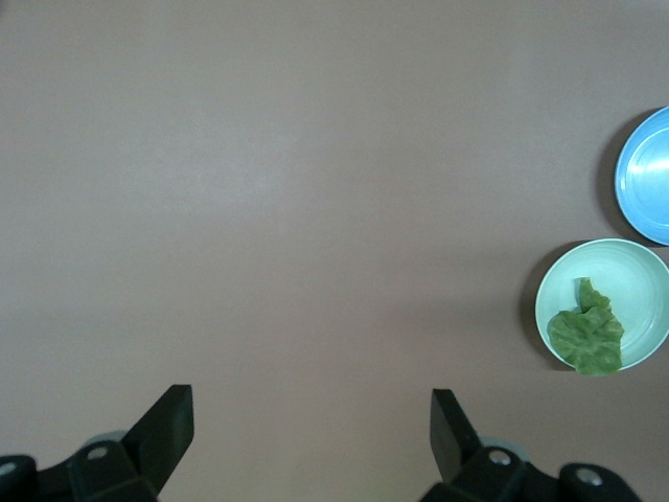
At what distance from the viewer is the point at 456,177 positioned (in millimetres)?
587

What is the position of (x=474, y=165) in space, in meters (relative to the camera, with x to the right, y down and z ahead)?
(0.197, -0.130, 0.584)

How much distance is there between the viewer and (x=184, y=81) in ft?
1.927

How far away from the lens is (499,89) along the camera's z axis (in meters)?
0.570

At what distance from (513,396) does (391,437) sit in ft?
0.660

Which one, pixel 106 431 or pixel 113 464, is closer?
pixel 113 464

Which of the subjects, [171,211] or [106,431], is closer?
[171,211]

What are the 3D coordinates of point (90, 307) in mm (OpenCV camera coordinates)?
(-392, 83, 637)

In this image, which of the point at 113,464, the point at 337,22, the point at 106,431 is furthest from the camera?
the point at 106,431

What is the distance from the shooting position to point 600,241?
0.565 meters

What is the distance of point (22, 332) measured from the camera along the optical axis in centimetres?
64.7

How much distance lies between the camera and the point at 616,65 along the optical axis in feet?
1.837

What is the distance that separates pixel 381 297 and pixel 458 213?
16.8cm

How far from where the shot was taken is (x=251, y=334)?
63.1 cm

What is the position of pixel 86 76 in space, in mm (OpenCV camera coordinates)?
(-372, -264, 593)

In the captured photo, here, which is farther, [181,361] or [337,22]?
[181,361]

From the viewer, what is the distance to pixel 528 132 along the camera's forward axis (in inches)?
22.66

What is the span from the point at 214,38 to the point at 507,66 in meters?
0.419

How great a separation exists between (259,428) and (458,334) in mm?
349

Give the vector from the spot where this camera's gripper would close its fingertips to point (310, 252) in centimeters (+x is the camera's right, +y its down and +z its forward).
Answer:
(-3.0, -6.7, 44.6)

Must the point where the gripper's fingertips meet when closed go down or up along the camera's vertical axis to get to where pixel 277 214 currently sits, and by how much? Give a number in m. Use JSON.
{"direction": "up", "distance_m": 0.123}

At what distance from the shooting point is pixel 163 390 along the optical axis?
0.650m

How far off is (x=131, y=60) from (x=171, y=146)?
13.6 centimetres

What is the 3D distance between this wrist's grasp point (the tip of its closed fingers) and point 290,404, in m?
0.513

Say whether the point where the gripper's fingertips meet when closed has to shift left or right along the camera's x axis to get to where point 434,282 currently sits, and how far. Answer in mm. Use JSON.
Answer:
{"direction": "right", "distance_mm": 155}

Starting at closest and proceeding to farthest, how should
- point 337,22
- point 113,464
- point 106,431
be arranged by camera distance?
point 113,464, point 337,22, point 106,431

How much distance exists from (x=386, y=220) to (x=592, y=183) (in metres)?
0.301
